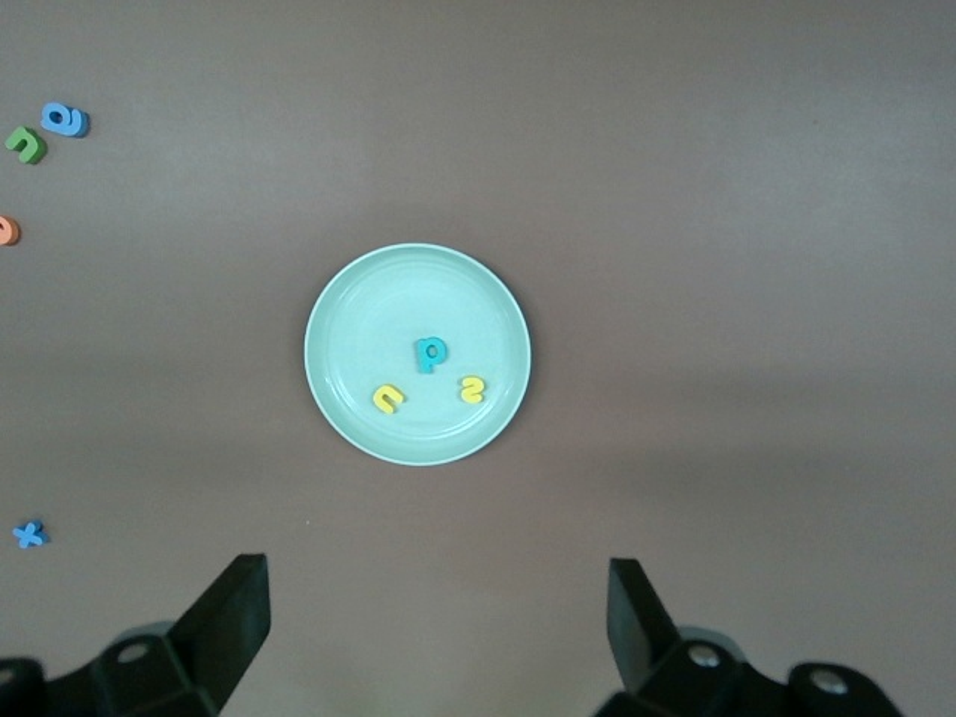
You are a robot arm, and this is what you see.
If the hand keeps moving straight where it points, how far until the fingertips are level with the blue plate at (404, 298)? 36.4 cm.
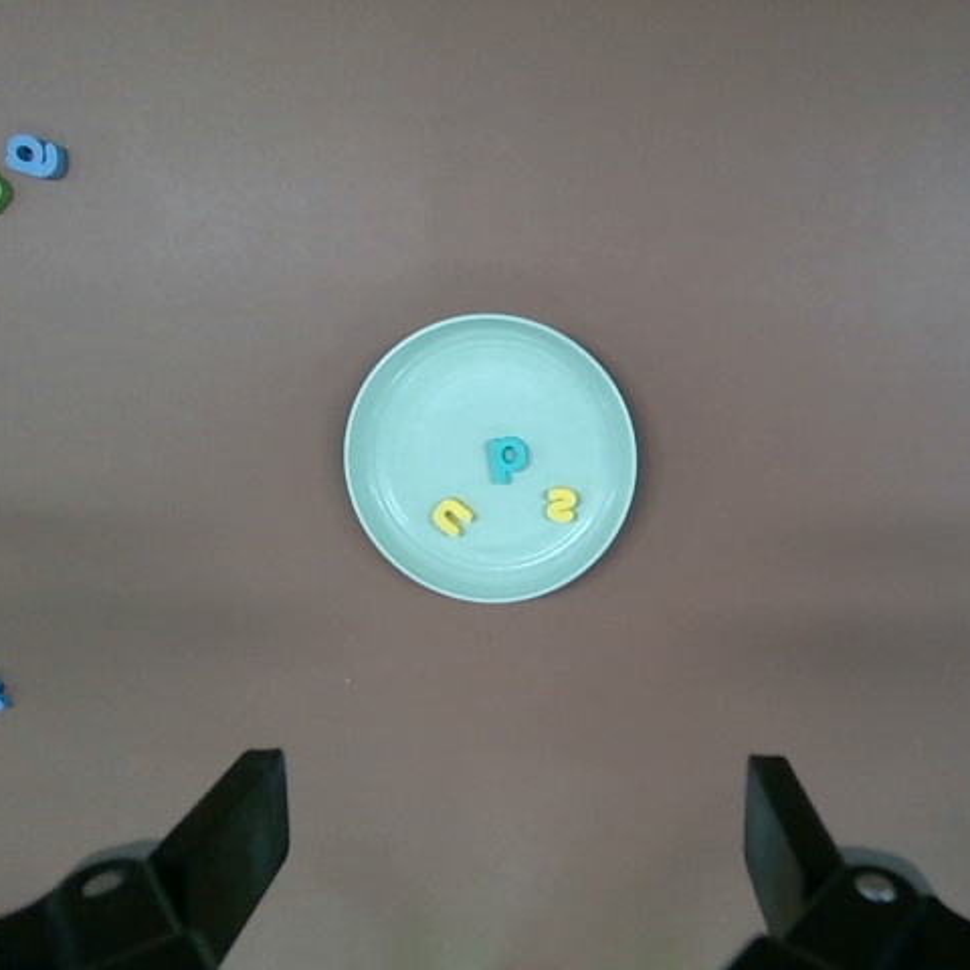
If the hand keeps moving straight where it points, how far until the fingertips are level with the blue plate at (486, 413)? 39.2 cm.
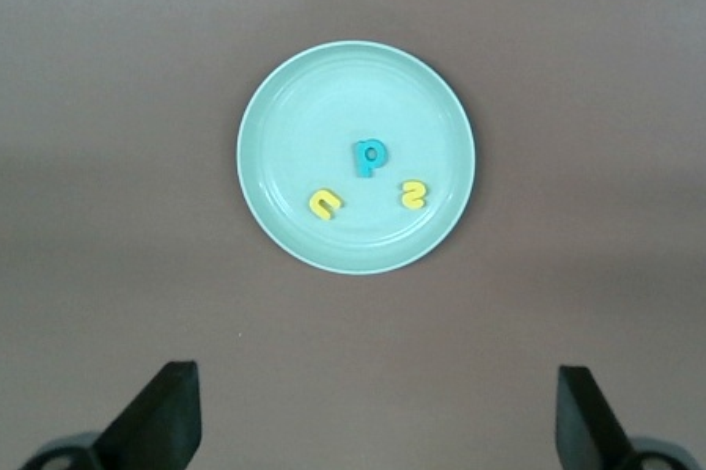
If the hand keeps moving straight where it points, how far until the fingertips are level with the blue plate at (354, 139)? 36.6 cm.
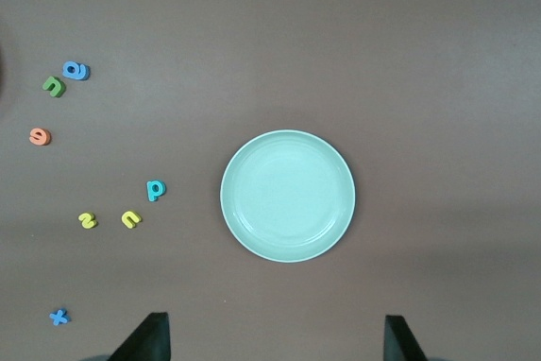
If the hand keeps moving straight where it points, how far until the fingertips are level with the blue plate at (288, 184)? 39.7 cm.
